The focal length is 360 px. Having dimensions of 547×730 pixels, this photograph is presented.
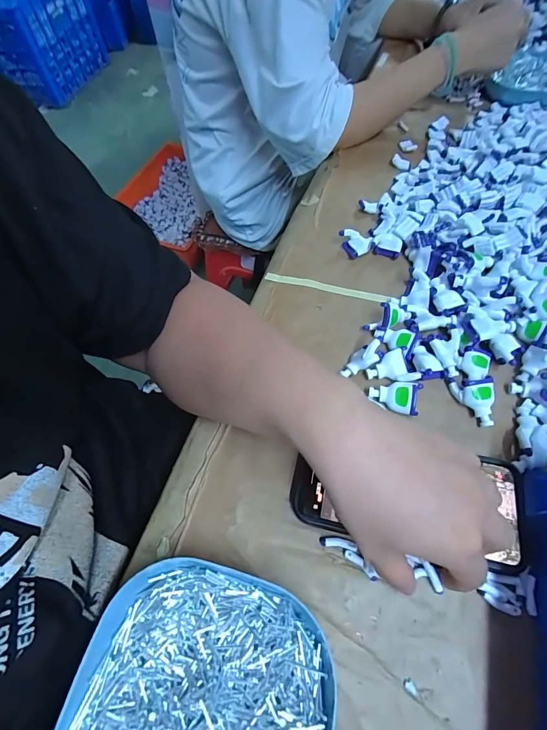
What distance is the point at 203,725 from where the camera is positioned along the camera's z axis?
20.4cm

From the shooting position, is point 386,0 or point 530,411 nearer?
point 530,411

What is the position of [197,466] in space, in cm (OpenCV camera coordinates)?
(-6.2, 8.2, 29.6)

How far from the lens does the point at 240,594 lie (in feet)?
0.776

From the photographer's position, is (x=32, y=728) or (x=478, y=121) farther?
(x=478, y=121)

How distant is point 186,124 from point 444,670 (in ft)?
2.762

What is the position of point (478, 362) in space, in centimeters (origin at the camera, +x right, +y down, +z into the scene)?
(18.0, -0.3, 31.9)

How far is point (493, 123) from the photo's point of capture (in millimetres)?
495

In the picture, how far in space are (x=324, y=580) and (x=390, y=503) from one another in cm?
10.1

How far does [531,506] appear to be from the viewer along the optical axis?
0.261m

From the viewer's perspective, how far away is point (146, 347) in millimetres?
287

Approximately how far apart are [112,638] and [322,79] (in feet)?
1.999

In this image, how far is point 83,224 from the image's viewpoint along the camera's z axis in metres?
0.204

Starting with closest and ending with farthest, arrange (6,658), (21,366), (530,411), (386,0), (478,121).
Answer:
1. (21,366)
2. (6,658)
3. (530,411)
4. (478,121)
5. (386,0)

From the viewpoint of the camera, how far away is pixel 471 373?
0.319 m

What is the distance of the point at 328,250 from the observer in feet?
1.371

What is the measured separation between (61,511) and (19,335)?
0.443 ft

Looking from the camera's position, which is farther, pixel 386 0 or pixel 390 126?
pixel 386 0

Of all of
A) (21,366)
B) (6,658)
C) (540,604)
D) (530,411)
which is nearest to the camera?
(21,366)

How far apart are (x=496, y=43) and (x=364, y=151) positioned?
178mm

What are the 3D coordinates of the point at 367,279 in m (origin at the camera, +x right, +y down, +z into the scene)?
(0.102, -0.092, 0.392)

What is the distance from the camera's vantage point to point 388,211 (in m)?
0.424

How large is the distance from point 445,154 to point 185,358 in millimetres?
454
